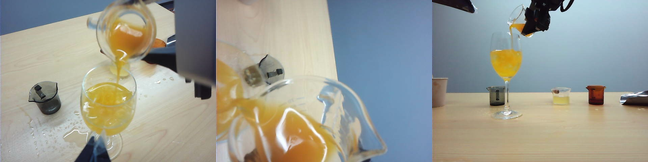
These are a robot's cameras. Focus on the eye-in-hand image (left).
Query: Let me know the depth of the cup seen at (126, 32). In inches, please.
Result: 6.4
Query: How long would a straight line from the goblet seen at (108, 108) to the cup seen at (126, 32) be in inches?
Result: 3.6
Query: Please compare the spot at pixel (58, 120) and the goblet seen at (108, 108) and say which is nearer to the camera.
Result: goblet seen at (108, 108)
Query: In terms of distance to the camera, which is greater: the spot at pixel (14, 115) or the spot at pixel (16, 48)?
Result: spot at pixel (16, 48)
